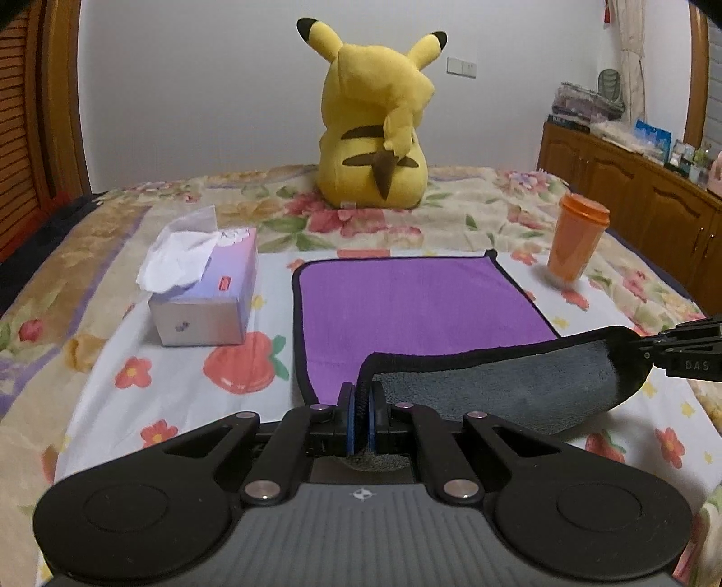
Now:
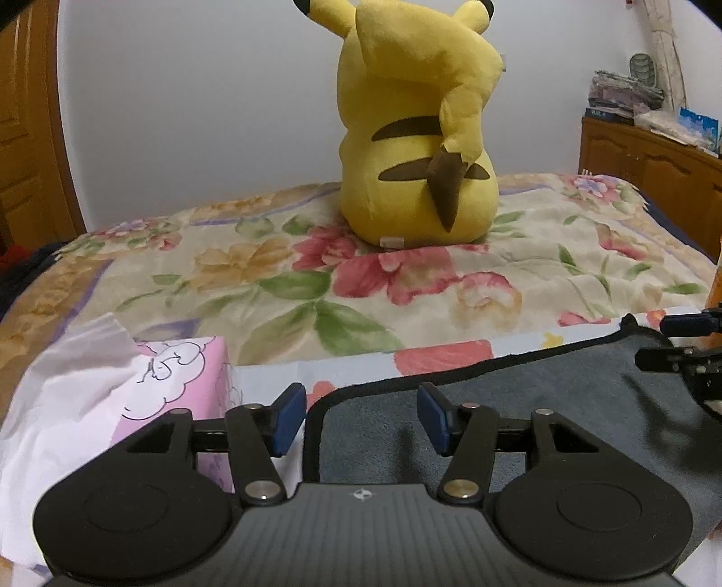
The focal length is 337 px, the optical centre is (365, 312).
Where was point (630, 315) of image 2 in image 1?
[493, 250]
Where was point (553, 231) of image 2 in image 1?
[468, 206]
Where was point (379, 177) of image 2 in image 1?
[343, 163]
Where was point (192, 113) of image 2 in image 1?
[198, 96]
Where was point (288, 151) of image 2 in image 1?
[278, 136]
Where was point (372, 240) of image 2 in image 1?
[335, 203]
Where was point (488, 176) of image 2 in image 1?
[417, 165]
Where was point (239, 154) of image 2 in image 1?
[235, 134]
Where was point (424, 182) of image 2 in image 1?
[370, 167]
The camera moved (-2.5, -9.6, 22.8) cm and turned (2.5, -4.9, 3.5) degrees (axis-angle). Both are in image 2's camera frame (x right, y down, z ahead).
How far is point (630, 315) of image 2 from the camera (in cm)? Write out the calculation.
Match in image 1: (493, 250)
Lens distortion: too large to triangulate
Depth ≈ 25.7 cm
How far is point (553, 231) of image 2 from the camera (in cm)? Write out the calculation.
Match in image 1: (468, 206)
Lens distortion: too large to triangulate
Depth ≈ 48.5 cm
